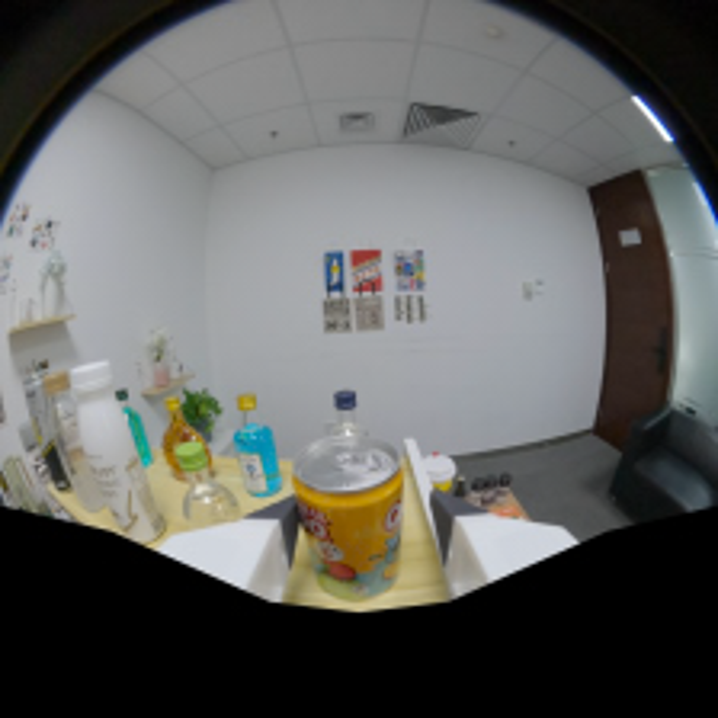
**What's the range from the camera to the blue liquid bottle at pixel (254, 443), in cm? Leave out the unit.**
22.4

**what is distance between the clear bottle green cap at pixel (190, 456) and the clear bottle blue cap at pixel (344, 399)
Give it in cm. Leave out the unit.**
12.8

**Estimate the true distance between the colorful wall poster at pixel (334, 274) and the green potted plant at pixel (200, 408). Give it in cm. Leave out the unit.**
121.3

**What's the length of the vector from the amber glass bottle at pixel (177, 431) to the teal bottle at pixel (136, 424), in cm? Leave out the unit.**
8.6

